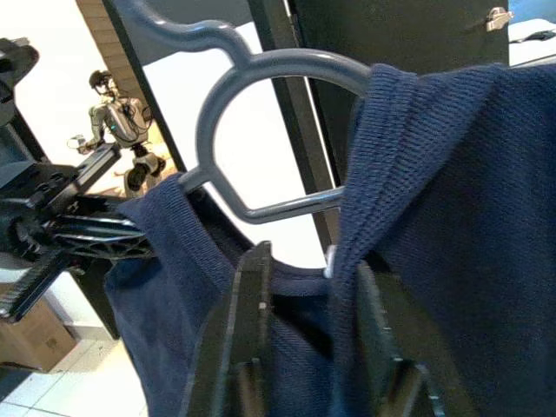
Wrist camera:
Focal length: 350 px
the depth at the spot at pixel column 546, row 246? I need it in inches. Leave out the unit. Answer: 3.7
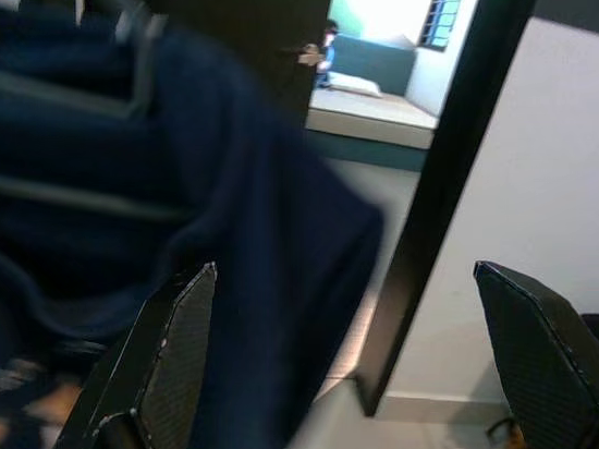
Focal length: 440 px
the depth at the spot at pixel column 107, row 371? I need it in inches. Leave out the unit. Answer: 3.0
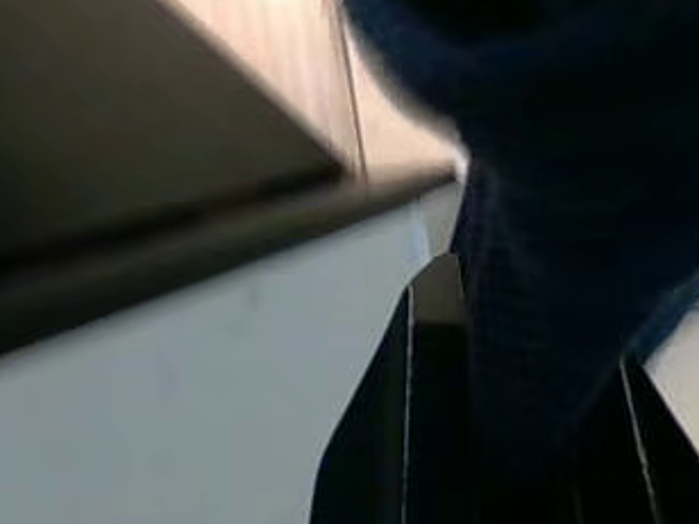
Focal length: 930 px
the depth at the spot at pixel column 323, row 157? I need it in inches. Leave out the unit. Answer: 39.7
